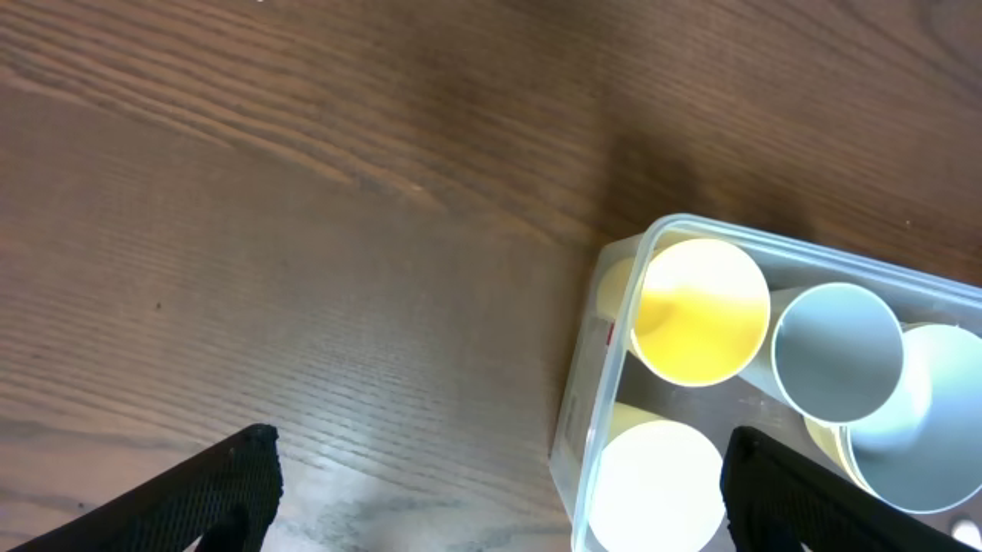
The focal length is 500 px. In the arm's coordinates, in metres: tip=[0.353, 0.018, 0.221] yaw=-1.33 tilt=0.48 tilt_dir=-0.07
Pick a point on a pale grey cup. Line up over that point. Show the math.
Pale grey cup: pixel (826, 365)
Spot straight below the gripper: (438, 327)
Error right in the picture ≈ 0.230 m
Error up in the picture ≈ -0.018 m
Picture right, in the arm's axes = (cos(yaw), sin(yaw)) = (cos(-1.33), sin(-1.33)) = (0.238, -0.971)
Picture up, in the arm's axes = (-sin(yaw), cos(yaw)) = (0.971, 0.238)
Move = error right × picture right + error up × picture up = 0.230 × (0.238, -0.971) + (-0.018) × (0.971, 0.238) = (0.037, -0.228) m
Goal = tip + move = (0.353, 0.018) + (0.037, -0.228) = (0.390, -0.210) m
Distance to move = √(0.037² + (-0.228)²) = 0.231 m
Lined up before the move (within 0.02 m)? 0.231 ≥ 0.02, so no
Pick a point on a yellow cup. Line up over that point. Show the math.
Yellow cup: pixel (703, 307)
Spot straight below the gripper: (438, 327)
Error right in the picture ≈ 0.158 m
Error up in the picture ≈ 0.016 m
Picture right, in the arm's axes = (cos(yaw), sin(yaw)) = (cos(-1.33), sin(-1.33)) = (0.238, -0.971)
Picture up, in the arm's axes = (-sin(yaw), cos(yaw)) = (0.971, 0.238)
Move = error right × picture right + error up × picture up = 0.158 × (0.238, -0.971) + 0.016 × (0.971, 0.238) = (0.053, -0.150) m
Goal = tip + move = (0.353, 0.018) + (0.053, -0.150) = (0.406, -0.132) m
Distance to move = √(0.053² + (-0.150)²) = 0.159 m
Lined up before the move (within 0.02 m)? 0.159 ≥ 0.02, so no
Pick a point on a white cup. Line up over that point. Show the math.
White cup: pixel (660, 508)
Spot straight below the gripper: (438, 327)
Error right in the picture ≈ 0.110 m
Error up in the picture ≈ -0.084 m
Picture right, in the arm's axes = (cos(yaw), sin(yaw)) = (cos(-1.33), sin(-1.33)) = (0.238, -0.971)
Picture up, in the arm's axes = (-sin(yaw), cos(yaw)) = (0.971, 0.238)
Move = error right × picture right + error up × picture up = 0.110 × (0.238, -0.971) + (-0.084) × (0.971, 0.238) = (-0.055, -0.127) m
Goal = tip + move = (0.353, 0.018) + (-0.055, -0.127) = (0.298, -0.109) m
Distance to move = √((-0.055)² + (-0.127)²) = 0.138 m
Lined up before the move (within 0.02 m)? 0.138 ≥ 0.02, so no
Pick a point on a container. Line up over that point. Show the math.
Container: pixel (925, 298)
Spot straight below the gripper: (438, 327)
Error right in the picture ≈ 0.263 m
Error up in the picture ≈ 0.024 m
Picture right, in the arm's axes = (cos(yaw), sin(yaw)) = (cos(-1.33), sin(-1.33)) = (0.238, -0.971)
Picture up, in the arm's axes = (-sin(yaw), cos(yaw)) = (0.971, 0.238)
Move = error right × picture right + error up × picture up = 0.263 × (0.238, -0.971) + 0.024 × (0.971, 0.238) = (0.086, -0.250) m
Goal = tip + move = (0.353, 0.018) + (0.086, -0.250) = (0.439, -0.232) m
Distance to move = √(0.086² + (-0.250)²) = 0.264 m
Lined up before the move (within 0.02 m)? 0.264 ≥ 0.02, so no
